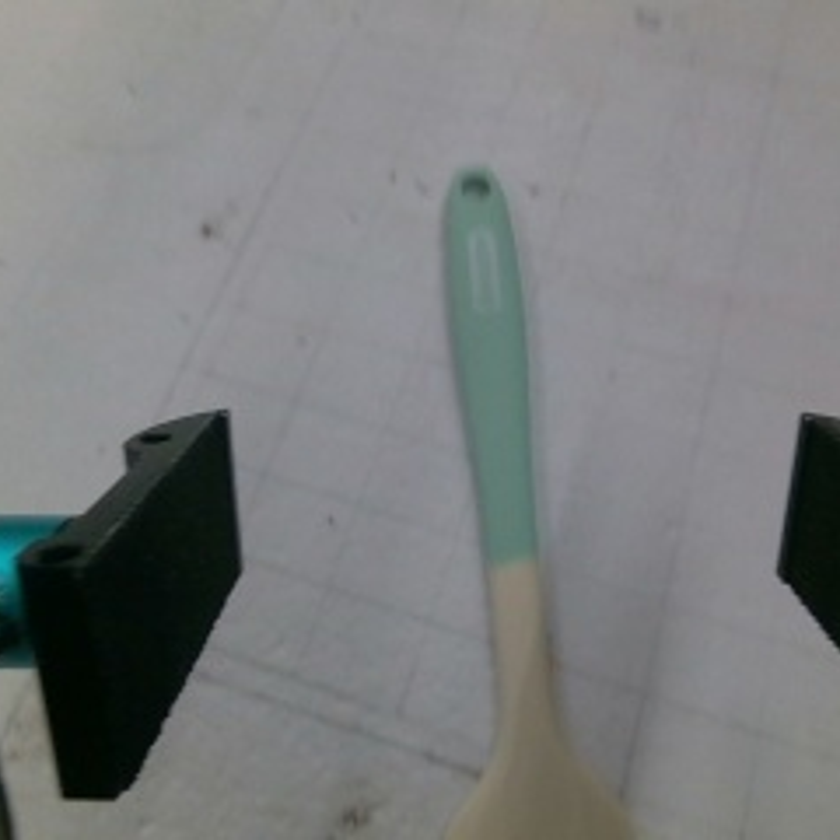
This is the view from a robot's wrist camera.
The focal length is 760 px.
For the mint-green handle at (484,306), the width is 1.7 centimetres.
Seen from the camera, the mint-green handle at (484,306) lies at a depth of 19.1 centimetres.
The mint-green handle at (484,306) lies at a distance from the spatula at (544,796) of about 11.1 centimetres.
